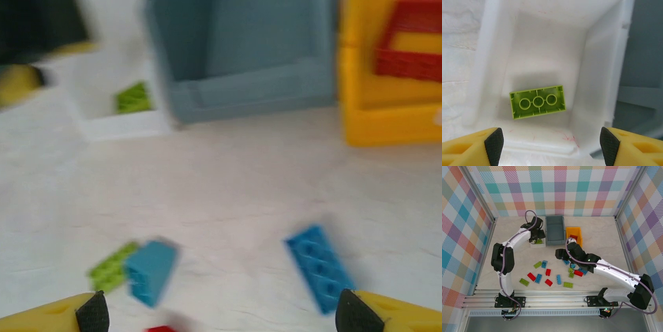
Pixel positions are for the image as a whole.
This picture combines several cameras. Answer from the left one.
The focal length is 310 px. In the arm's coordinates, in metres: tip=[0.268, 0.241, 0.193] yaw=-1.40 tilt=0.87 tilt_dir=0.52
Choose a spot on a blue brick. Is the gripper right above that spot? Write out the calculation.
Blue brick: at (319, 267)
Going straight down, the gripper lands at: (303, 302)
Error right in the image ≈ 0.017 m
Error up in the image ≈ 0.026 m
Image right, in the arm's axes = (cos(yaw), sin(yaw)) = (cos(-1.40), sin(-1.40)) = (0.170, -0.985)
Image up, in the arm's axes = (-sin(yaw), cos(yaw)) = (0.985, 0.170)
Move = error right · image right + error up · image up = 0.017 · (0.170, -0.985) + 0.026 · (0.985, 0.170) = (0.028, -0.012) m
New position = tip + move = (0.268, 0.241) + (0.028, -0.012) = (0.296, 0.229) m
Length of the move = √(0.028² + (-0.012)²) = 0.030 m
Lined up (within 0.02 m)? 0.030 ≥ 0.02, so no
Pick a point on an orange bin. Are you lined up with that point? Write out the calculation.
Orange bin: at (386, 119)
Going straight down, the gripper lands at: (303, 302)
Error right in the image ≈ 0.077 m
Error up in the image ≈ 0.126 m
Image right, in the arm's axes = (cos(yaw), sin(yaw)) = (cos(-1.40), sin(-1.40)) = (0.170, -0.985)
Image up, in the arm's axes = (-sin(yaw), cos(yaw)) = (0.985, 0.170)
Move = error right · image right + error up · image up = 0.077 · (0.170, -0.985) + 0.126 · (0.985, 0.170) = (0.137, -0.054) m
New position = tip + move = (0.268, 0.241) + (0.137, -0.054) = (0.405, 0.187) m
Length of the move = √(0.137² + (-0.054)²) = 0.147 m
Lined up (within 0.02 m)? 0.147 ≥ 0.02, so no
